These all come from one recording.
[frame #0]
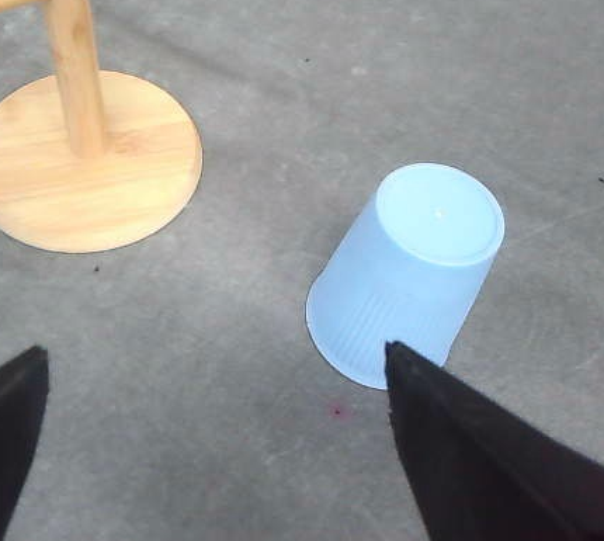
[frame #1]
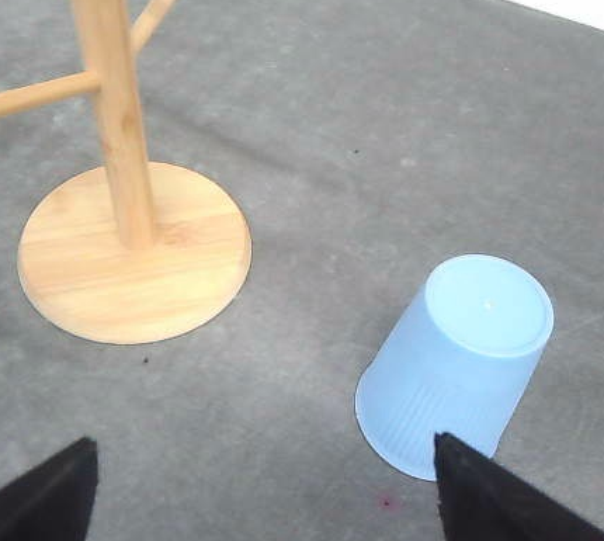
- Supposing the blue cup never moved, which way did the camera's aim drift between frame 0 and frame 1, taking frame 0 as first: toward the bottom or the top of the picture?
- the top
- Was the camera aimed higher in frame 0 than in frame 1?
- no
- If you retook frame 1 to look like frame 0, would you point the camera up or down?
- down
